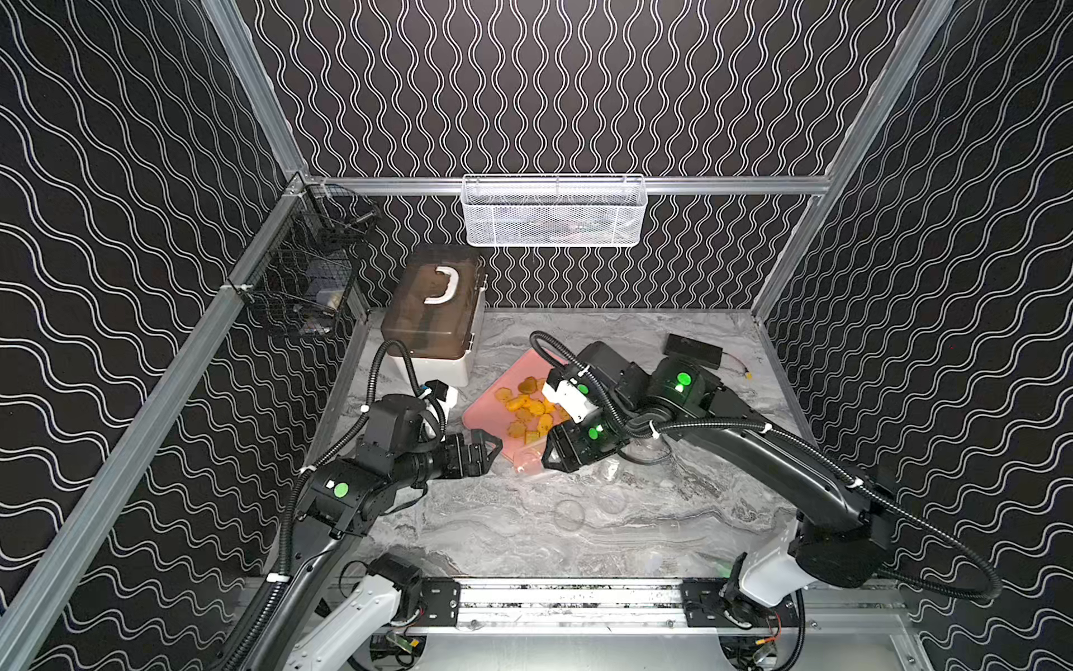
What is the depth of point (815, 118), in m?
0.856
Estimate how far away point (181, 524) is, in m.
0.637
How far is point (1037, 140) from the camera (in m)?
0.551
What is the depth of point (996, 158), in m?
0.603
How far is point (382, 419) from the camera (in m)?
0.502
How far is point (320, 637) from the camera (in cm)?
53.1
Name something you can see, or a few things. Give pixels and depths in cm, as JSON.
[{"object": "white wire basket", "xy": [536, 206], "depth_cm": 60.8}, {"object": "brown lid storage box", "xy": [433, 311], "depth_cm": 108.7}, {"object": "aluminium base rail", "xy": [438, 603], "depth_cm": 75.7}, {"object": "black wire basket", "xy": [299, 271], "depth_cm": 95.6}]
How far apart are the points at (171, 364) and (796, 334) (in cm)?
129.8
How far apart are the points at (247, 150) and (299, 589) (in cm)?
78.5
